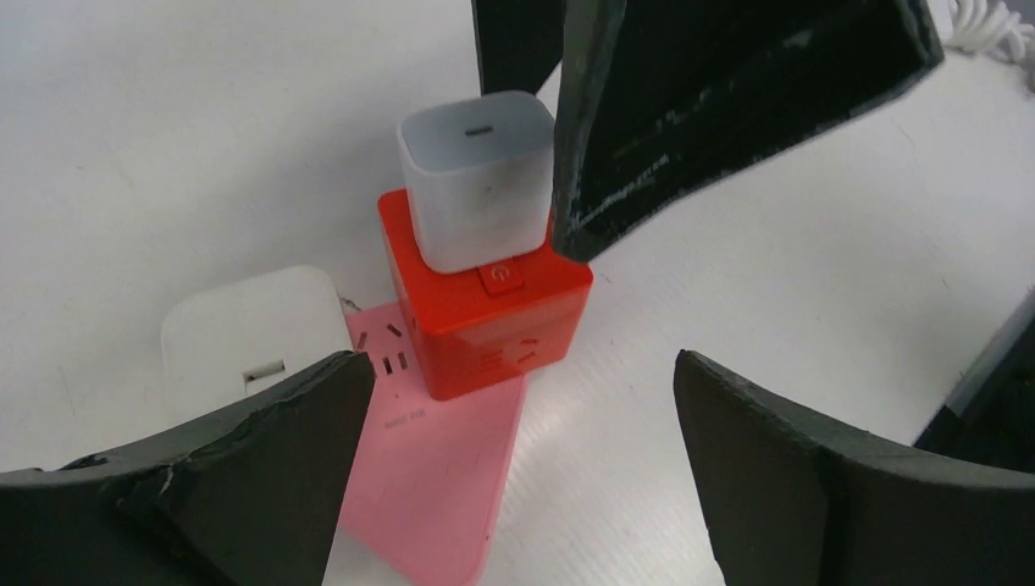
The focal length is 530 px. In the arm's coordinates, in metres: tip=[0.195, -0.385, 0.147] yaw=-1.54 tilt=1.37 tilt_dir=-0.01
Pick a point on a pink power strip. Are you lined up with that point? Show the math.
Pink power strip: at (436, 446)
Where the gripper would land, going straight down: (490, 421)
Gap right in the picture ≈ -0.019 m
Gap up in the picture ≈ -0.009 m
Picture right, in the arm's axes = (cos(yaw), sin(yaw)) = (cos(-1.54), sin(-1.54)) = (0.031, -1.000)
Picture up, in the arm's axes = (-sin(yaw), cos(yaw)) = (1.000, 0.031)
Move = gap right × picture right + gap up × picture up = -0.019 × (0.031, -1.000) + (-0.009) × (1.000, 0.031) = (-0.010, 0.019) m
Target = tip + move = (0.195, -0.385) + (-0.010, 0.019) = (0.185, -0.366) m
Distance to move = √((-0.010)² + 0.019²) = 0.021 m
Lined up (within 0.02 m)? 0.021 ≥ 0.02, so no
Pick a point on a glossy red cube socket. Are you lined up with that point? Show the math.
Glossy red cube socket: at (493, 314)
Where the gripper would land, going straight down: (490, 421)
Gap right in the picture ≈ -0.006 m
Gap up in the picture ≈ 0.019 m
Picture right, in the arm's axes = (cos(yaw), sin(yaw)) = (cos(-1.54), sin(-1.54)) = (0.031, -1.000)
Picture up, in the arm's axes = (-sin(yaw), cos(yaw)) = (1.000, 0.031)
Move = gap right × picture right + gap up × picture up = -0.006 × (0.031, -1.000) + 0.019 × (1.000, 0.031) = (0.019, 0.007) m
Target = tip + move = (0.195, -0.385) + (0.019, 0.007) = (0.214, -0.378) m
Distance to move = √(0.019² + 0.007²) = 0.02025 m
Lined up (within 0.02 m)? 0.02025 ≥ 0.02, so no
